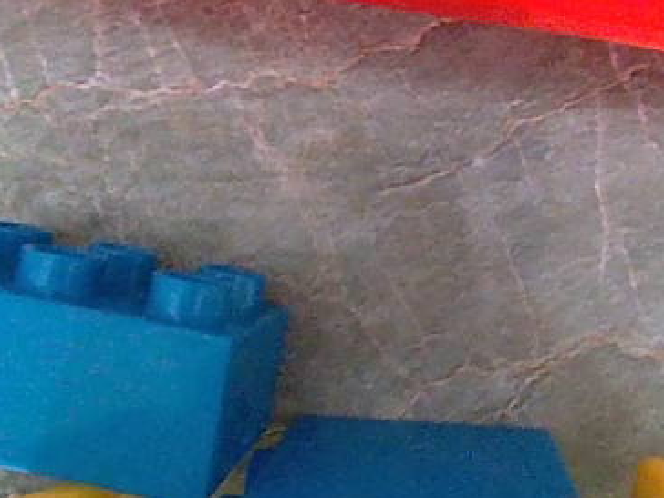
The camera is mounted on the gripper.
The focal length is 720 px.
I need to know if the longer blue brick at <41, 360> is closer than 6 centimetres to the camera. Reply YES or NO.
=> NO
How far into the scene is the spot at <588, 146>, counting from the camera?
=> 10.0 centimetres
Is the spot at <15, 289> in excess of 6 centimetres from the lens? Reply YES or NO.
=> YES
How far is the spot at <216, 77> from me, looking through this camera?
=> 10.8 centimetres
What's the distance from my viewpoint to the spot at <50, 438>?
=> 8.2 centimetres
So how far away from us is the spot at <549, 314> in this picture?
=> 10.3 centimetres
i need the depth for the spot at <186, 170>
=> 11.0 centimetres
What is the true 3D distance from the spot at <186, 170> to the longer blue brick at <41, 360>?
=> 3.8 centimetres
